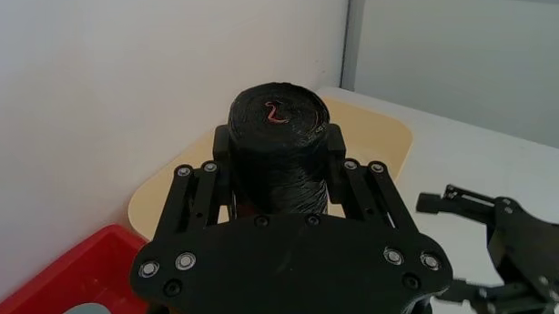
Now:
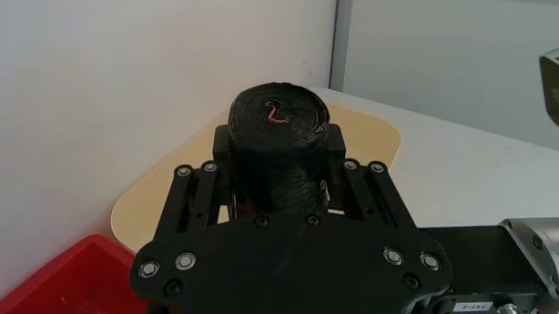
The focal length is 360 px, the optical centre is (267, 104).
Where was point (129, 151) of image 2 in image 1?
[146, 145]
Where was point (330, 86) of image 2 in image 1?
[341, 86]
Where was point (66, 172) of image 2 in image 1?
[88, 163]
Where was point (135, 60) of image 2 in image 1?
[153, 57]
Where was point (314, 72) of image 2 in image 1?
[326, 71]
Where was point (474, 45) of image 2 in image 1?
[487, 46]
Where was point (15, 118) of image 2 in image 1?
[41, 110]
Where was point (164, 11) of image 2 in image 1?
[181, 9]
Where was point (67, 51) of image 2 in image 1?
[91, 47]
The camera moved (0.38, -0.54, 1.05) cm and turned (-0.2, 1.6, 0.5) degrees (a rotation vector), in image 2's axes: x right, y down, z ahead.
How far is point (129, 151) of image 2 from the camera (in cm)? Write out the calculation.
In image 1: (146, 145)
Lens distortion: small
Without the rotation = (146, 145) rotated by (0.2, -1.6, -0.5) degrees = (135, 145)
Shift in x = 135 − 129 = 6 px, too small to triangulate
Estimated depth ≈ 41.7 cm
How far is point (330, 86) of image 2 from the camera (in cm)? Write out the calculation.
In image 1: (341, 86)
Lens distortion: small
Without the rotation = (341, 86) rotated by (0.2, -1.6, -0.5) degrees = (330, 84)
Shift in y = 84 − 86 = -2 px, too small to triangulate
Estimated depth ≈ 99.9 cm
